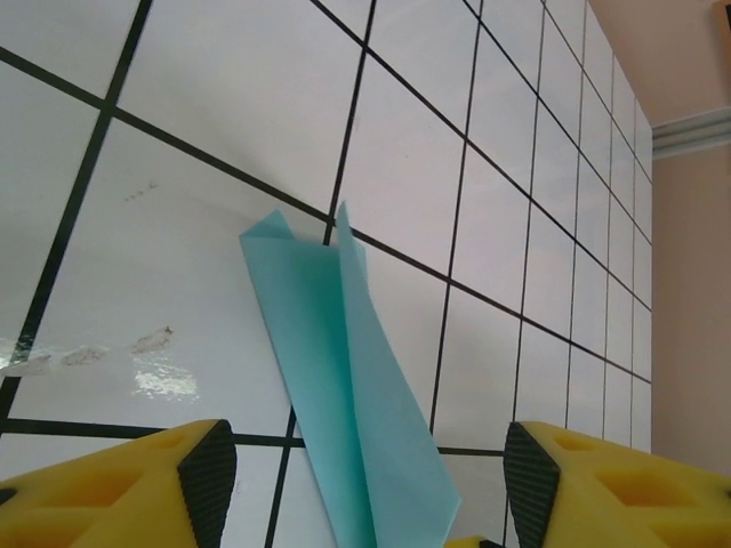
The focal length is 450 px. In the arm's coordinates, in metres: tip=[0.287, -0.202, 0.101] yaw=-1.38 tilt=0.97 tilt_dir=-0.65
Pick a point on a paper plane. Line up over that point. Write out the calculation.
Paper plane: at (344, 377)
Where the gripper would land: (174, 396)
Error right in the picture ≈ 0.080 m
Error up in the picture ≈ 0.002 m
Picture right, in the arm's axes = (cos(yaw), sin(yaw)) = (cos(-1.38), sin(-1.38)) = (0.190, -0.982)
Picture up, in the arm's axes = (-sin(yaw), cos(yaw)) = (0.982, 0.190)
Move = error right × picture right + error up × picture up = 0.080 × (0.190, -0.982) + 0.002 × (0.982, 0.190) = (0.017, -0.078) m
Target = tip + move = (0.287, -0.202) + (0.017, -0.078) = (0.304, -0.280) m
Distance to move = √(0.017² + (-0.078)²) = 0.080 m
Lined up before moving (within 0.02 m)? 0.080 ≥ 0.02, so no
